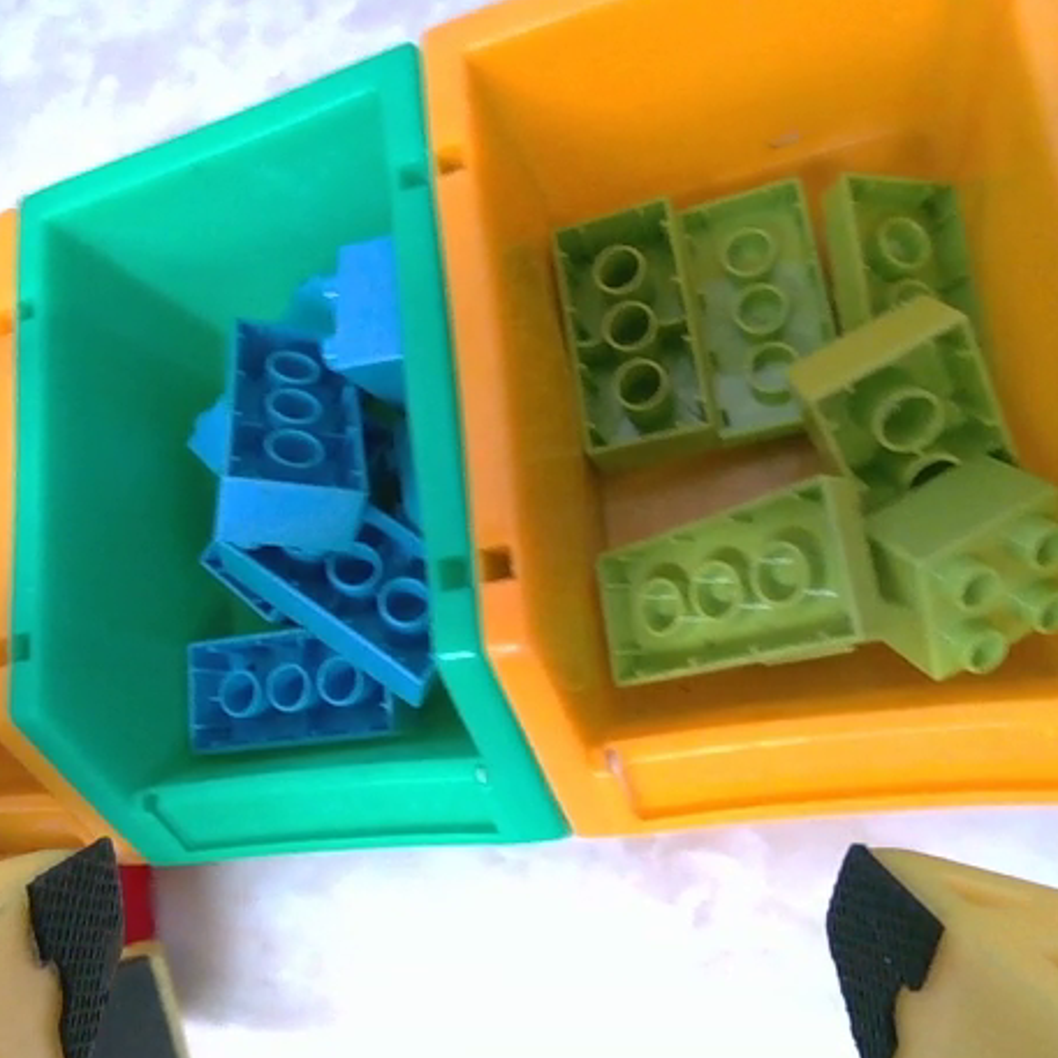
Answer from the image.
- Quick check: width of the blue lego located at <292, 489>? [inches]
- Around 1.2 inches.
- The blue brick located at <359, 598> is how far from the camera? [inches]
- Around 9.0 inches.
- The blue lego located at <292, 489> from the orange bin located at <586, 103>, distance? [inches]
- Around 4.6 inches.
